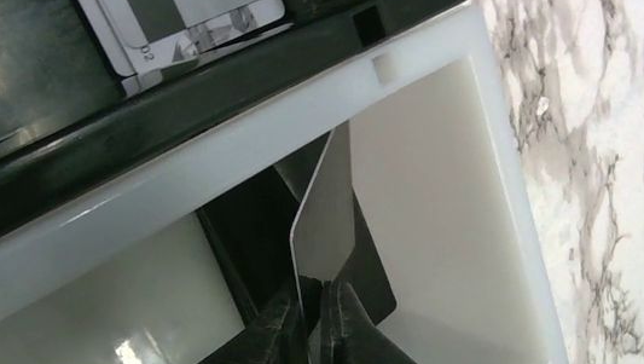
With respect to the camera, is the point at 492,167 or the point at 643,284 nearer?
the point at 492,167

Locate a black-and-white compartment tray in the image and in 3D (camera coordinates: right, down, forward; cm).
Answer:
[126, 190], at (-3.2, 0.1, 8.8)

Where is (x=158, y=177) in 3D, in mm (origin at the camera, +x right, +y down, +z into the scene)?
(-28, -1, 90)

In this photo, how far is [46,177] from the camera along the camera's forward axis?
82 mm

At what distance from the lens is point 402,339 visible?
0.202m

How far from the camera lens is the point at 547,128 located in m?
0.277

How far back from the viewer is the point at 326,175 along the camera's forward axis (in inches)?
5.94

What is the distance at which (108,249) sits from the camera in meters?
0.087

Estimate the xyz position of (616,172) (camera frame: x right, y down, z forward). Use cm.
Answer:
(18.3, -0.6, 31.9)

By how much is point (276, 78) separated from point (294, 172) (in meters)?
0.069

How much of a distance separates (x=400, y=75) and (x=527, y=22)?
0.177 metres

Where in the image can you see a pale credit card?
(328,213)

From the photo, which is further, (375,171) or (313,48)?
(375,171)

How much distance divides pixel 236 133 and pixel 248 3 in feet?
0.283

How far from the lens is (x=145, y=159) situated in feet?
0.297

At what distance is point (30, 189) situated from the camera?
0.081 m

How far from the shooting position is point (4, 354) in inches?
5.77

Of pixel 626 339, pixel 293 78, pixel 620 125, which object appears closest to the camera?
pixel 293 78

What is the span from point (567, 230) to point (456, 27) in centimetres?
21.0
